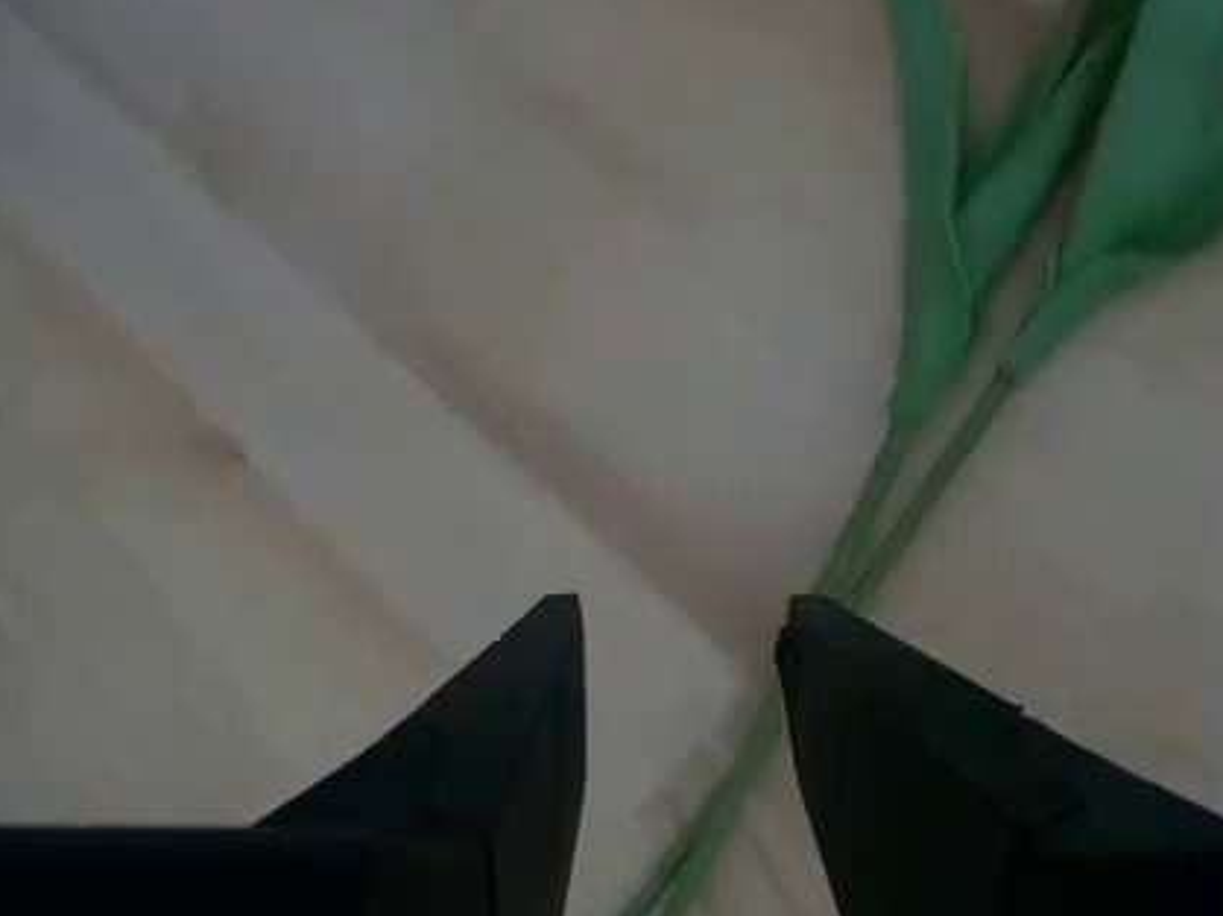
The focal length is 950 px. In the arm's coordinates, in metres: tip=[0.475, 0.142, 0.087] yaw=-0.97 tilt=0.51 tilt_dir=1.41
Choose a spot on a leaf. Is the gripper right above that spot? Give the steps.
Leaf: at (1163, 118)
Going straight down, the gripper lands at: (825, 555)
Gap right in the picture ≈ 0.061 m
Gap up in the picture ≈ 0.082 m
Picture right, in the arm's axes = (cos(yaw), sin(yaw)) = (cos(-0.97), sin(-0.97)) = (0.565, -0.825)
Picture up, in the arm's axes = (-sin(yaw), cos(yaw)) = (0.825, 0.565)
Move = gap right · picture right + gap up · picture up = 0.061 · (0.565, -0.825) + 0.082 · (0.825, 0.565) = (0.102, -0.004) m
Goal = tip + move = (0.475, 0.142) + (0.102, -0.004) = (0.577, 0.138) m
Distance to move = √(0.102² + (-0.004)²) = 0.102 m
Lined up (within 0.02 m)? 0.102 ≥ 0.02, so no
